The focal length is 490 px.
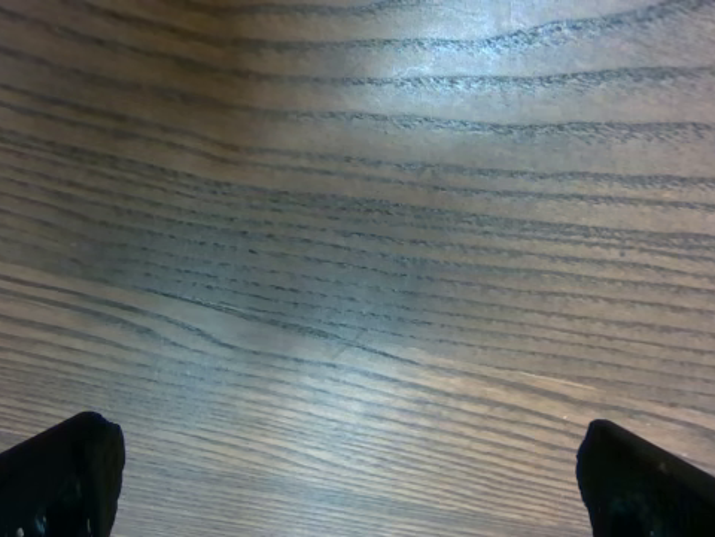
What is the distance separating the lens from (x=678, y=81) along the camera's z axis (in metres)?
0.127

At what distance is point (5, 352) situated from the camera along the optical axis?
15.4 centimetres

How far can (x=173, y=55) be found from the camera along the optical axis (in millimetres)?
118

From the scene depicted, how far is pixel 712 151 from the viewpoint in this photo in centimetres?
13.6

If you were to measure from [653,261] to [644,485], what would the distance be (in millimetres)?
95

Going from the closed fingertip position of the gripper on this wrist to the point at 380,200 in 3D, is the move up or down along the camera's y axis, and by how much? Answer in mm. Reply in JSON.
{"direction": "up", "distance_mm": 53}

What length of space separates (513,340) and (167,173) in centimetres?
11.9

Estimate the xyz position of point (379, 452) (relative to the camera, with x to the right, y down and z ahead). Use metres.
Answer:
(0.008, 0.070, 0.183)

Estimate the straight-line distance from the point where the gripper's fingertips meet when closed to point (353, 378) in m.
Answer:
0.071

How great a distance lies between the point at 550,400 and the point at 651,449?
0.101 m

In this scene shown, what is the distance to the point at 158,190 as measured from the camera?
0.133 m

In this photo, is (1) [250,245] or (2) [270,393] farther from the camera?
(2) [270,393]

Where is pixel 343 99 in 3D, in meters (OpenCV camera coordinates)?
(-0.004, -0.044, 0.125)

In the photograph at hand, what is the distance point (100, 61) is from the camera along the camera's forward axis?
11.7cm

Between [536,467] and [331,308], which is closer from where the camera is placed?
[331,308]

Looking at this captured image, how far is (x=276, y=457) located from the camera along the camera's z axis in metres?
0.181

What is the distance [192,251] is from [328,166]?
1.87 inches

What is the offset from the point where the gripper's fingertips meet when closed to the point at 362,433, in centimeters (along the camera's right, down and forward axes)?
(0.5, 2.7, 8.3)

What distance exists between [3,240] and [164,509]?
0.121 metres

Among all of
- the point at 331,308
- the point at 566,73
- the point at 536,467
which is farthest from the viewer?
the point at 536,467

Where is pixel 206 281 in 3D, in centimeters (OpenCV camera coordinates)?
(-4.6, 0.4, 14.6)

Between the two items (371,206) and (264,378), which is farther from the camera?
(264,378)

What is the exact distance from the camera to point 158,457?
17.9cm

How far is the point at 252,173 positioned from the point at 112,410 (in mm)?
102

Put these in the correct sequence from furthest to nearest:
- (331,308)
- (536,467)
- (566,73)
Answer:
(536,467) → (331,308) → (566,73)

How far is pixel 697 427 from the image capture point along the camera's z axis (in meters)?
0.185

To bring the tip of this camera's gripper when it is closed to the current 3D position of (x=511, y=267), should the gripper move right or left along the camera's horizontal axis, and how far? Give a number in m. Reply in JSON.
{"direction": "right", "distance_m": 0.050}
